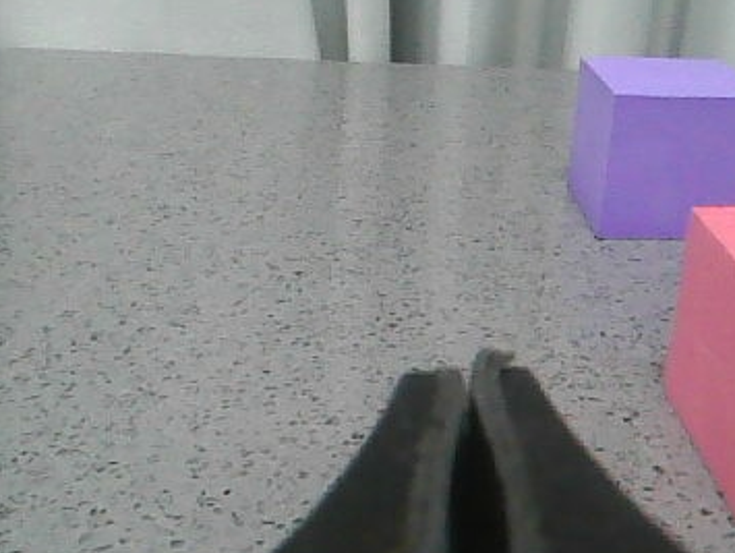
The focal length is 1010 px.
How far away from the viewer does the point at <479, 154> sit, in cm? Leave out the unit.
48
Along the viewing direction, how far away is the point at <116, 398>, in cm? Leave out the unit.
29
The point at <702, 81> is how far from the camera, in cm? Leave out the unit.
39
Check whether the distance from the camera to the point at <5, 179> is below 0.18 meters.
no
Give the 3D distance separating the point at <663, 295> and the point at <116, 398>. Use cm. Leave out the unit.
18
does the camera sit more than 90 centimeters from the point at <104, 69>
no
